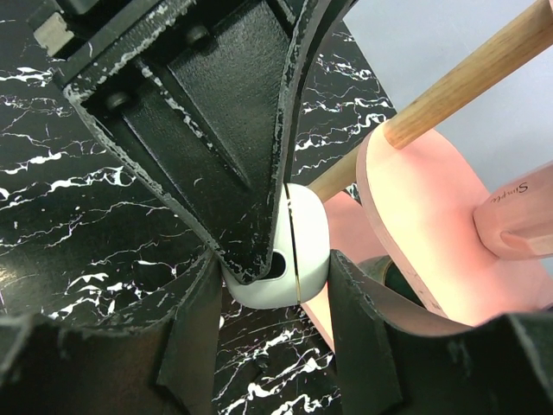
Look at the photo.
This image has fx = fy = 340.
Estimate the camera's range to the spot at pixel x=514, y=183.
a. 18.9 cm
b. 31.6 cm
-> b. 31.6 cm
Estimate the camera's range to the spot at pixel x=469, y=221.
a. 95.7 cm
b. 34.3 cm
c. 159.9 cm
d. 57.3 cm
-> b. 34.3 cm
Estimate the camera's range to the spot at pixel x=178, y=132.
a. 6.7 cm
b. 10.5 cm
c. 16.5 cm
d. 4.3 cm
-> b. 10.5 cm
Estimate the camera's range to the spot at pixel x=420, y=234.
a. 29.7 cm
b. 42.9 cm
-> a. 29.7 cm
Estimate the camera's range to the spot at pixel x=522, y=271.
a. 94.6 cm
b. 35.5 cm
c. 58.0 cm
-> b. 35.5 cm
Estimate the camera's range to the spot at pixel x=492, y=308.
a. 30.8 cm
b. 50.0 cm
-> a. 30.8 cm
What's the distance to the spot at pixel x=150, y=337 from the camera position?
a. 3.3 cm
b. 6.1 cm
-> b. 6.1 cm
